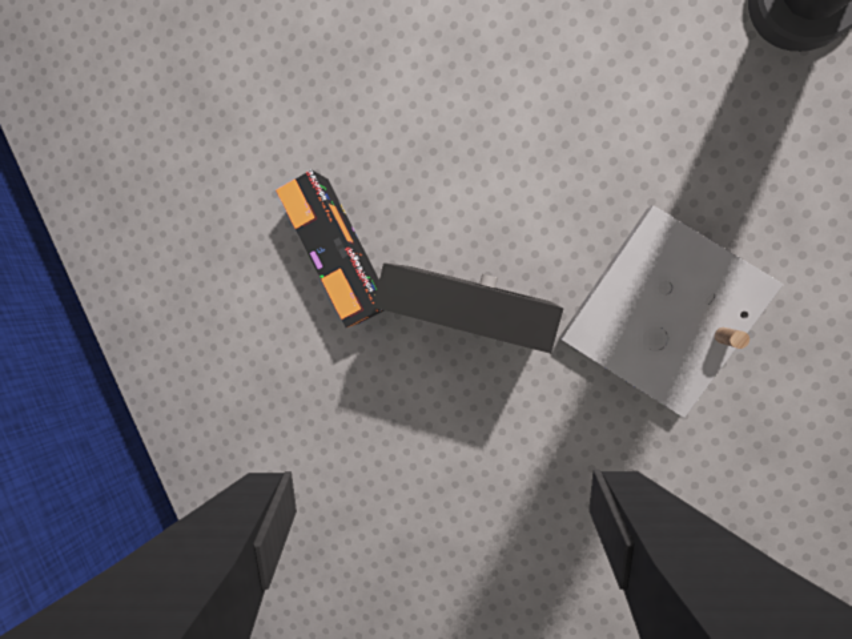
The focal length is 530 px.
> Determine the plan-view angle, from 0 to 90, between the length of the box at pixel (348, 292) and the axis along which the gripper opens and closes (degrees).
64 degrees.
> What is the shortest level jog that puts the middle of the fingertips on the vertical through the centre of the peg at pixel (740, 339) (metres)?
0.20 meters.
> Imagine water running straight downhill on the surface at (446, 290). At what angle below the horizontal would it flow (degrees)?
0 degrees.
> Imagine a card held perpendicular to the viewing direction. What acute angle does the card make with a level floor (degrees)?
9 degrees.
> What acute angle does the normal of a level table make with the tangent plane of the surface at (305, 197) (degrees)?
90 degrees.
